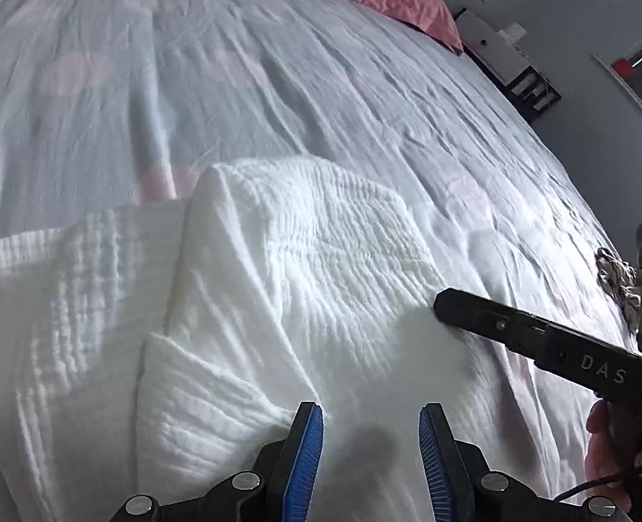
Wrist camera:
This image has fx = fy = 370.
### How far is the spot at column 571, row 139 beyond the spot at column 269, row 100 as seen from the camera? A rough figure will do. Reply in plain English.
I'd say 1.06 meters.

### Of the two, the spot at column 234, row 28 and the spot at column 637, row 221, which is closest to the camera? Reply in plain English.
Should be the spot at column 234, row 28.

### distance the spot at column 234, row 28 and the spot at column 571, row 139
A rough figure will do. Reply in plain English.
Straight line: 1.65 meters.

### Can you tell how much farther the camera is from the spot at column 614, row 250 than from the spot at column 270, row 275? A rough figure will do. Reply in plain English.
0.55 meters farther.

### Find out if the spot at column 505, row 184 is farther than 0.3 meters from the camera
Yes.

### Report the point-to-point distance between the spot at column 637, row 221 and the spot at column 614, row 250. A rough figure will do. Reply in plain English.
approx 0.82 meters

